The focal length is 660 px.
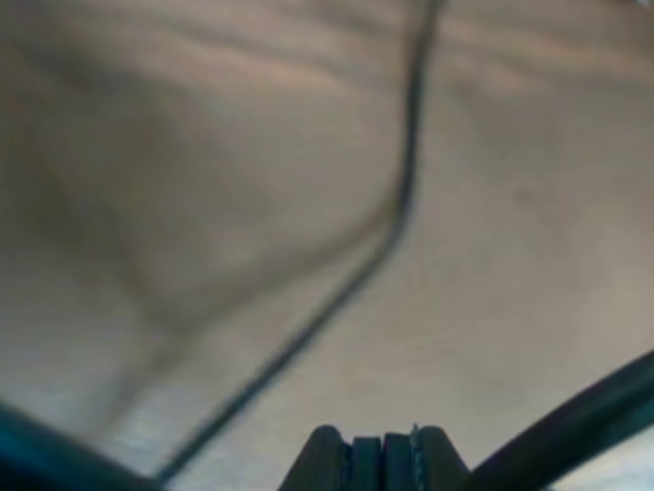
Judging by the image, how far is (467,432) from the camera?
0.24 metres

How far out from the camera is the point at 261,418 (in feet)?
0.67

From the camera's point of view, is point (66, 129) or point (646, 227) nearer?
point (66, 129)

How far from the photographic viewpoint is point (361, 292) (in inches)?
8.90

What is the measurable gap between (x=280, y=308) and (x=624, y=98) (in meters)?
0.21

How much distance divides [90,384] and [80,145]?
0.215ft

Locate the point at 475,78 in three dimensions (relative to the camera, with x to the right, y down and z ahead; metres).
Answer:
(0.061, -0.068, 0.264)

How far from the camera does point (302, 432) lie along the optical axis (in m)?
0.21

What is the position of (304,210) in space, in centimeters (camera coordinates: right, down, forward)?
(-0.7, -1.2, 22.0)

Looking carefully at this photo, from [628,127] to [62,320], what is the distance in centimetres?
26.1

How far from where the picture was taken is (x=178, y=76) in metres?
0.21

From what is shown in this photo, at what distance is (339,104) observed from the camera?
23.2 centimetres

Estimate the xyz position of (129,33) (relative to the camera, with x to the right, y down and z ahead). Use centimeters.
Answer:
(-5.8, -6.3, 20.0)

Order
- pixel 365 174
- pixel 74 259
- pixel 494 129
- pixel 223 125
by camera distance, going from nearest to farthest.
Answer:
pixel 74 259 < pixel 223 125 < pixel 365 174 < pixel 494 129

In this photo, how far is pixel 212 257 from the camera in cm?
20.3

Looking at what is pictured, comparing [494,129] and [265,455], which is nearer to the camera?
[265,455]

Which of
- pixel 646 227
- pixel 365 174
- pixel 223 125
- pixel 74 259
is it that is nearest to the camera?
pixel 74 259

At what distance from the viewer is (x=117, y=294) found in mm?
189

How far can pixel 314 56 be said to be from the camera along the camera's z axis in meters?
0.23

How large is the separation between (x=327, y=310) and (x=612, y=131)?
0.17 m

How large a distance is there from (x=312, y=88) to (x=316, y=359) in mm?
91

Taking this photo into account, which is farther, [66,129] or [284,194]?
[284,194]

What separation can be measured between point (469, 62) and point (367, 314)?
114 mm
